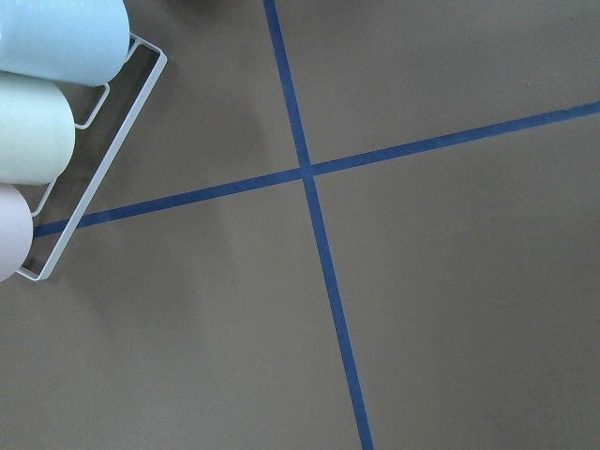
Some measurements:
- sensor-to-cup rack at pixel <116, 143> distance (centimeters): 38.1
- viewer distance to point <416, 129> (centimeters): 38.6
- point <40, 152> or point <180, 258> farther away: point <180, 258>
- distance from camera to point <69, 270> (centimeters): 38.7
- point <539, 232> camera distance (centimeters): 38.4
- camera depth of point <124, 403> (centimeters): 38.6
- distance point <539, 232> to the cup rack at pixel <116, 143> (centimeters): 37.9
